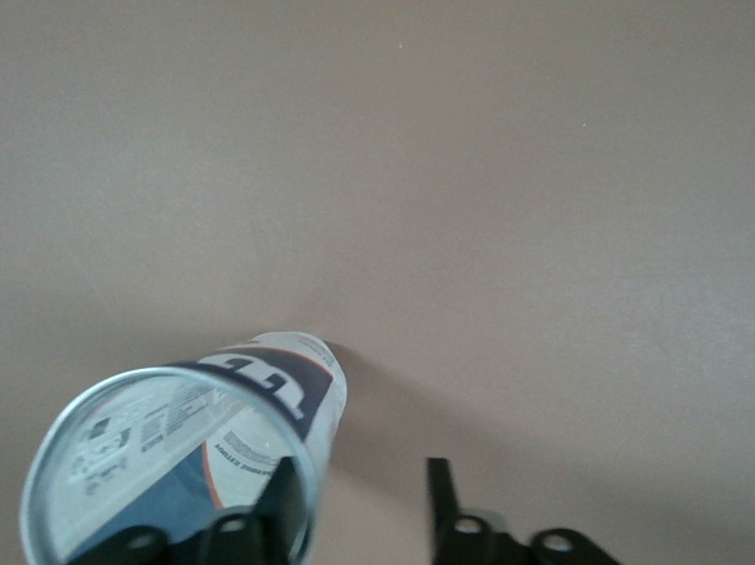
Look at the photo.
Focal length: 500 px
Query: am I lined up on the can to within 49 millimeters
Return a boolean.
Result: False
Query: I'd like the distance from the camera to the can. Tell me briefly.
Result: That's 204 millimeters.
